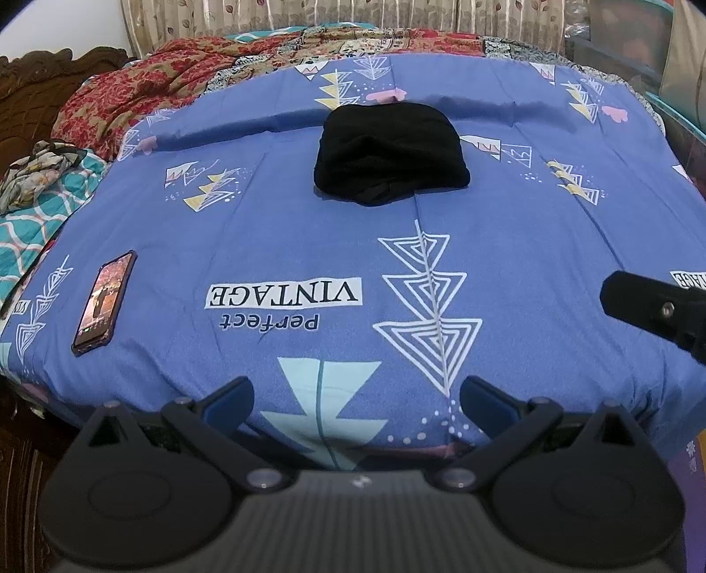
Query: Point to the pants, then give the depth in cm. Not visible? Then just say "absent".
Result: x=391, y=152, 38.8 cm
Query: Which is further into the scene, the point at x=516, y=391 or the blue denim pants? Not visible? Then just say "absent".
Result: absent
Query: How far does the camera sit from the point at x=118, y=225? [cm] Number only.
Result: 45.1
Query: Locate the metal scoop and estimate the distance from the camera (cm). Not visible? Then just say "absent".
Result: absent
Query: How far away does the phone sit from the point where this was shot? [cm] Number only. Not visible? Then just say "absent".
Result: 32.5
